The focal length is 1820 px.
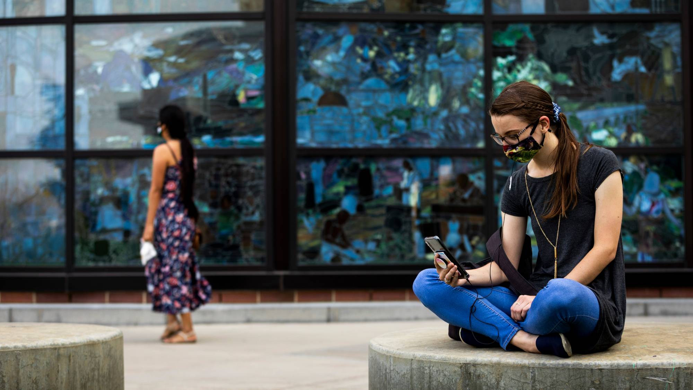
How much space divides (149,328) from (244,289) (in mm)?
1237

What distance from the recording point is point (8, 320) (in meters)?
16.8

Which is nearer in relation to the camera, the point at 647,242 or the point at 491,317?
the point at 491,317

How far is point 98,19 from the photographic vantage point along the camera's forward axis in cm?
1741

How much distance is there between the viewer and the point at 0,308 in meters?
16.8

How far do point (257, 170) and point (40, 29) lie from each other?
2516mm

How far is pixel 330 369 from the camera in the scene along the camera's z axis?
11.5m

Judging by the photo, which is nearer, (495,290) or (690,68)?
(495,290)

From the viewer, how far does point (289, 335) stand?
15094 mm

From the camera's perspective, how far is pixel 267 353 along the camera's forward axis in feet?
42.8

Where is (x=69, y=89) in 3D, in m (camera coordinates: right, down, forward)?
(-2.64, -1.01, 17.39)

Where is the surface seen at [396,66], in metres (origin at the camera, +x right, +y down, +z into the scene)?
(0.48, -1.23, 17.44)

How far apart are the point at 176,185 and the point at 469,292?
7257 mm

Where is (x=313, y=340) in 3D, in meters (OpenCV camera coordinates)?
(-0.26, 1.15, 14.42)

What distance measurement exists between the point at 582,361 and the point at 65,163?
37.0 ft

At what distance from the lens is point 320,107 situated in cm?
1733

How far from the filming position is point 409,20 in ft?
57.1

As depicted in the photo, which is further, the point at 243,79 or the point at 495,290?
the point at 243,79

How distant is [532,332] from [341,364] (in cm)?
486

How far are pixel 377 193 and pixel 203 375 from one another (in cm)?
642

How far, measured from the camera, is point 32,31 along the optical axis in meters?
17.6
